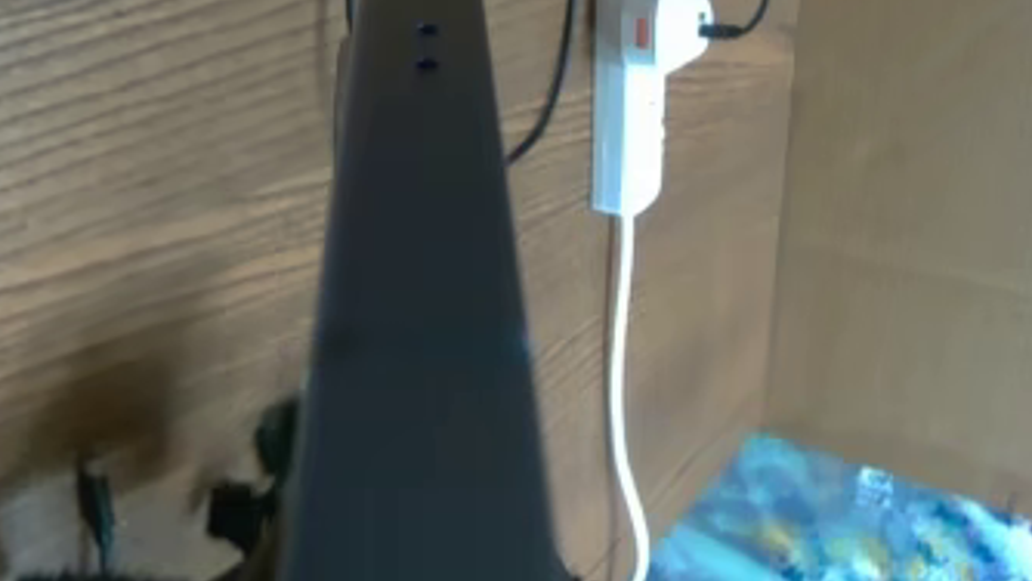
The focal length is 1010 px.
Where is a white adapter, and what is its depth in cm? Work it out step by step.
Pixel: (653, 13)
Endpoints: (594, 51), (699, 54)
Size in the image = √((699 - 594)² + (54 - 51)²) = 105 px
Actual size ≈ 6.3 cm
Distance = focal length · actual size / size in the image = 1010 · 6.3 / 105 = 60.6 cm
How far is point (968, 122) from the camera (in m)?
0.872
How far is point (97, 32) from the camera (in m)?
0.346
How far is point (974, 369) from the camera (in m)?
0.904
